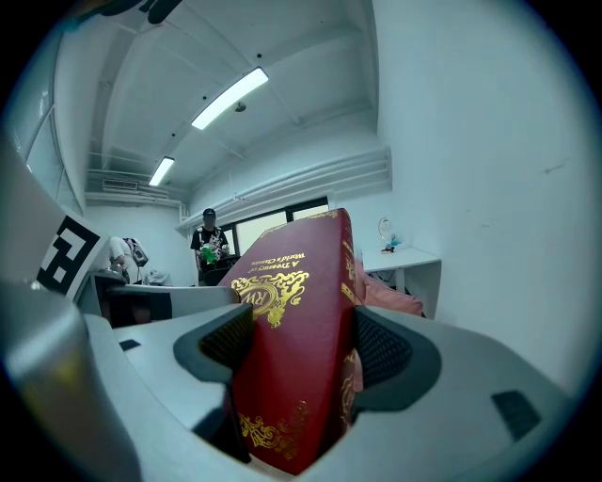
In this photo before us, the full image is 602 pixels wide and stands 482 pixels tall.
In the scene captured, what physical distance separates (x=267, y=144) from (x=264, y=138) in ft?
0.638

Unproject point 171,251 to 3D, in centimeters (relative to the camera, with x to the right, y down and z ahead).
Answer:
(-378.0, 43.6, 322.7)

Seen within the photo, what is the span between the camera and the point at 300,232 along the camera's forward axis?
0.480ft

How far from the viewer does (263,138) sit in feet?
8.474

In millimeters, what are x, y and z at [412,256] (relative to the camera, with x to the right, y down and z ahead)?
(951, 172, 1048)

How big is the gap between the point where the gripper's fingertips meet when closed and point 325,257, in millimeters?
45

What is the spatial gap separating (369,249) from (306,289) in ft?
6.900

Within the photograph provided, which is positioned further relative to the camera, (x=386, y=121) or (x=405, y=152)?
(x=386, y=121)

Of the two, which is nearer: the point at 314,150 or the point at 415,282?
the point at 415,282

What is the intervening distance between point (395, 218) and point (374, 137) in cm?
129.1

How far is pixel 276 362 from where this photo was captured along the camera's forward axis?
6.5 centimetres

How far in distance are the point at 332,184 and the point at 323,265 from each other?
238.3 centimetres

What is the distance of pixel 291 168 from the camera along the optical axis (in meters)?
2.330

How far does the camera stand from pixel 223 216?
3.309 metres

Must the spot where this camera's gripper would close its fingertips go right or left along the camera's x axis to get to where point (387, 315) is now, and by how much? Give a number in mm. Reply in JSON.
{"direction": "right", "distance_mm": 52}

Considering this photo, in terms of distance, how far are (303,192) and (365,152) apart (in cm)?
123.1

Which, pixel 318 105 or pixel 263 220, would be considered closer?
pixel 318 105

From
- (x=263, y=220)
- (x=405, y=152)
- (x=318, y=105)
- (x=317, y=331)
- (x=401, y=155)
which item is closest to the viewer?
(x=317, y=331)

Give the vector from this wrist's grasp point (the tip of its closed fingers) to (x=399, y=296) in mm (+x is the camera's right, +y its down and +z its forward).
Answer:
(615, 321, 650)

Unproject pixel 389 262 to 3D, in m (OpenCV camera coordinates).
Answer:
(0.724, 0.212, 1.064)

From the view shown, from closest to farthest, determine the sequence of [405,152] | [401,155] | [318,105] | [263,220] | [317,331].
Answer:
[317,331] < [405,152] < [401,155] < [318,105] < [263,220]

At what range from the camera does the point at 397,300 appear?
2.436 ft

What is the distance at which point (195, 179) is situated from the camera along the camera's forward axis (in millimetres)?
3356

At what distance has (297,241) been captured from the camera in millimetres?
138

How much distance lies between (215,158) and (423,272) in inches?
167.63

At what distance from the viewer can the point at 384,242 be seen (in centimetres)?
195.0

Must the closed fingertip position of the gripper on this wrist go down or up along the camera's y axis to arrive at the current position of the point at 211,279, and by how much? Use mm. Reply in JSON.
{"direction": "down", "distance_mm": 319}
